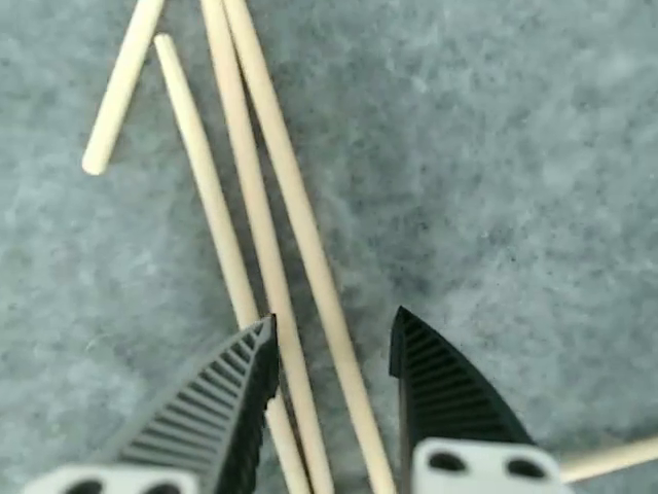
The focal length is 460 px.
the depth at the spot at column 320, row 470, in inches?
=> 6.0
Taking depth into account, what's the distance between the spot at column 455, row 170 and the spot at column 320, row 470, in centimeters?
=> 10.5
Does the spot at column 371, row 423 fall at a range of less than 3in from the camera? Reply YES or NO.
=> NO
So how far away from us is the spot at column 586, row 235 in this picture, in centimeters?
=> 14.6
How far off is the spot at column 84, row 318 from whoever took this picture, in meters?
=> 0.149
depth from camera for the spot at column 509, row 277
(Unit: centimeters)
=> 14.8
